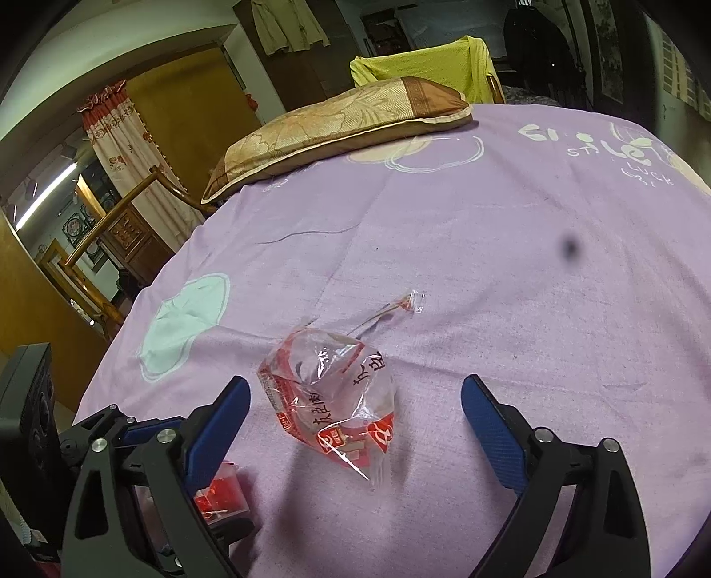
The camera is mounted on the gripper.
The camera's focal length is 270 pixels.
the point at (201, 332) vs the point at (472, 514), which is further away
The point at (201, 332).
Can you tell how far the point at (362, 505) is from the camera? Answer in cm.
Around 10.9 cm.
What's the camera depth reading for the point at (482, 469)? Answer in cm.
Around 10.2 cm.
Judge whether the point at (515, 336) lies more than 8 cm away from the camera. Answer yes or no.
Yes.
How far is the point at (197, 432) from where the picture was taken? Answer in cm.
Around 7.1 cm.
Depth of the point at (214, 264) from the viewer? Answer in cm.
Around 33.4 cm.
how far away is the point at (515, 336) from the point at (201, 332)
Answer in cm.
Around 26.6 cm.
